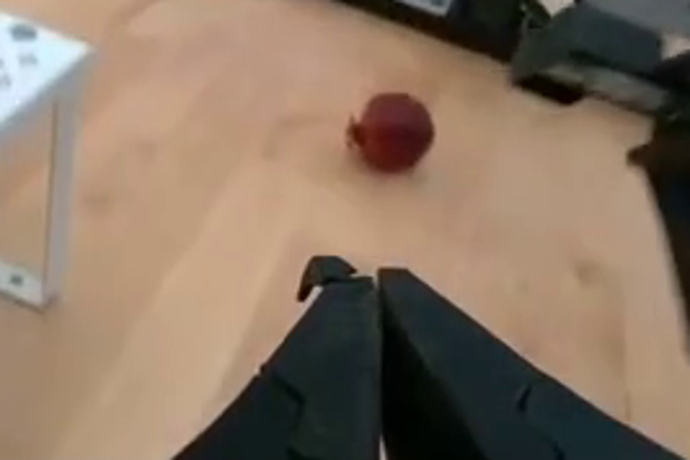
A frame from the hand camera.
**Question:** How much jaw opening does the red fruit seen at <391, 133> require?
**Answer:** 49 mm.

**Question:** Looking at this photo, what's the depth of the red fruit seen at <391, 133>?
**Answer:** 508 mm.

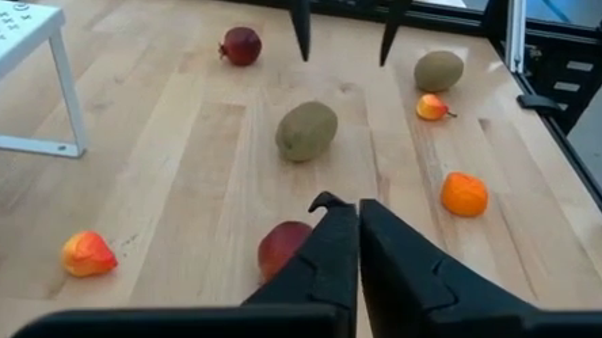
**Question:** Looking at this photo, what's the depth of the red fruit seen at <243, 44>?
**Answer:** 542 mm.

